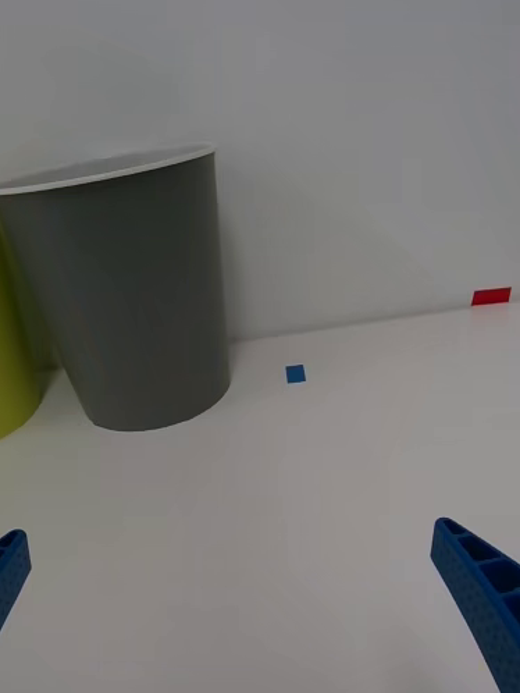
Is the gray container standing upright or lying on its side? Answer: Standing upright
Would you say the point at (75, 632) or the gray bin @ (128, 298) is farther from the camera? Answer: the gray bin @ (128, 298)
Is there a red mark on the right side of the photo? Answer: Yes, there is a small red mark on the right side.
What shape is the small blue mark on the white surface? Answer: It is roughly square.
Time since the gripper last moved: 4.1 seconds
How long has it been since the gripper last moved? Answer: 4.1 seconds
